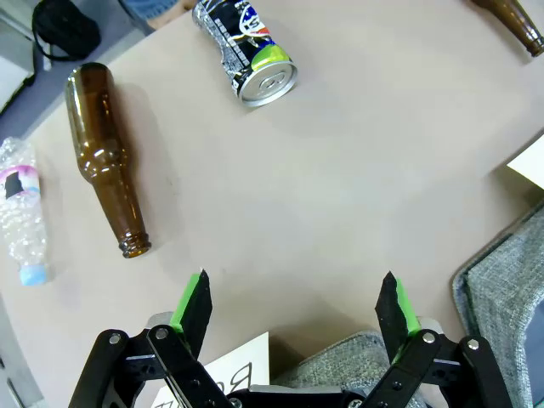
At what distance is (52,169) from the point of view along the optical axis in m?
0.294

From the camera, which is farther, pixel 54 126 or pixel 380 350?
pixel 54 126

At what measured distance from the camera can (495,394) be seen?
2.46 inches

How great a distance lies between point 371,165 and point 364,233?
5.5 cm

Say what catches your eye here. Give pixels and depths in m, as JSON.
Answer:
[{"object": "table", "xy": [356, 195], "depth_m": 0.238}, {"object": "dark can", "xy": [246, 47], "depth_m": 0.217}]

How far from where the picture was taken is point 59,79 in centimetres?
136.4

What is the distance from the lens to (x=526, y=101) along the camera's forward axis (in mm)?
216

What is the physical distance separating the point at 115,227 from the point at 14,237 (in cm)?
15.0

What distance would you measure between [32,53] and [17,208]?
204.4 cm

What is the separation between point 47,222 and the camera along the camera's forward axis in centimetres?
28.9

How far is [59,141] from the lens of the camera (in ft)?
0.970

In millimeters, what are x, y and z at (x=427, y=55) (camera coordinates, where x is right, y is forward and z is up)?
(144, 237, 142)

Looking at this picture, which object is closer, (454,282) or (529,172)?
(529,172)

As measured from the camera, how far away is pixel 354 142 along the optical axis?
24.2 centimetres

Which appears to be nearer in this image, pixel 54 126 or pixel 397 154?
pixel 397 154

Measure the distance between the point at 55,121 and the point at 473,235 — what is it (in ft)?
1.503

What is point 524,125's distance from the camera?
216 mm

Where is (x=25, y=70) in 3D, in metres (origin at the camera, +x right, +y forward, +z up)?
(-1.517, 1.311, 0.851)
